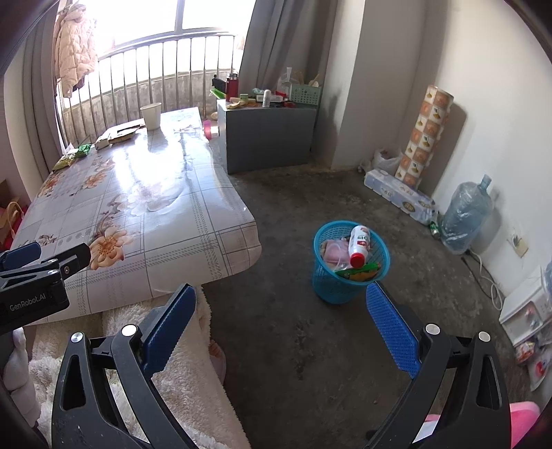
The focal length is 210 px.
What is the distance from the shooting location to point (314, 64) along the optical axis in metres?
1.126

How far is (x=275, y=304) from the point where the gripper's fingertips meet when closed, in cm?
60.9

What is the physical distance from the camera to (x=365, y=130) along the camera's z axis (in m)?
1.252

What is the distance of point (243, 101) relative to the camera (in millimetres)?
1028

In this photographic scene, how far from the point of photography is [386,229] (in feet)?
3.372

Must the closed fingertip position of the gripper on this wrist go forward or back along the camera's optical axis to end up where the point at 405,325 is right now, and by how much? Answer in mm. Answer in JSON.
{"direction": "back", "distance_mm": 60}

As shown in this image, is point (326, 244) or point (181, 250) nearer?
point (181, 250)

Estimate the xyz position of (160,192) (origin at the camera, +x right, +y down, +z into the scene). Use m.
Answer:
(-0.207, -0.059, 0.318)

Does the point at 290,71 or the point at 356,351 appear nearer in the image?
the point at 356,351

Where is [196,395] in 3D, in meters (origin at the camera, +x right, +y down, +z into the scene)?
(-0.091, 0.179, 0.159)

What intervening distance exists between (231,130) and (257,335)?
0.984 meters

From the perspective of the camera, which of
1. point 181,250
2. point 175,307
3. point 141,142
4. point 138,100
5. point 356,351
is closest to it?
point 175,307

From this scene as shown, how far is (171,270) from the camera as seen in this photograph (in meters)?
0.227

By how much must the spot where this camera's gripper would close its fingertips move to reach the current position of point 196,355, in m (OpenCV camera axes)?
(-0.105, 0.120, 0.080)

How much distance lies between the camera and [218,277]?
0.798ft

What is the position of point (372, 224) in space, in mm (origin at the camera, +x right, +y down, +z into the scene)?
(471, -13, 1037)

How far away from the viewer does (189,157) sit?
412mm

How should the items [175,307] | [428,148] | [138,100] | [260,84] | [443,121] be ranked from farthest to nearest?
[138,100] > [260,84] > [428,148] > [443,121] > [175,307]

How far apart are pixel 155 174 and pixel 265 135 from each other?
35.53 inches

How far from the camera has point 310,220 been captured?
1.012 meters

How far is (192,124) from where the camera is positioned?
585mm

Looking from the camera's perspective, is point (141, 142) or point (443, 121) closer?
point (141, 142)

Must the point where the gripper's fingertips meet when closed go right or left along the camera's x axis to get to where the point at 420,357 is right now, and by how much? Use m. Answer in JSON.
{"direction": "right", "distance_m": 0.051}

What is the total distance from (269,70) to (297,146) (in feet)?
1.873

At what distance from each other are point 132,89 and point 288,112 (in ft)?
5.927

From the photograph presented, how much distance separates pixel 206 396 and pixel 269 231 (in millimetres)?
780

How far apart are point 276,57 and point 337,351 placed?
1585 mm
